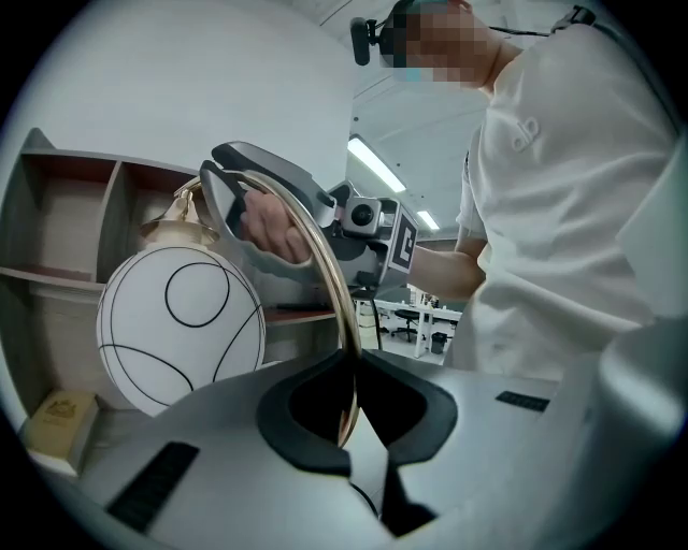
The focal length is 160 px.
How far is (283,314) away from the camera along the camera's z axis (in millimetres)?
396

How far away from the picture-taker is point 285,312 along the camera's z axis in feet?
1.355

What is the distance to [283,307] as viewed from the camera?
0.437 meters

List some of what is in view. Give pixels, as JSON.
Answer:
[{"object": "globe", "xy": [181, 332]}, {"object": "thin gold arched stem", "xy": [323, 268]}]

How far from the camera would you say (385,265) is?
0.128 meters
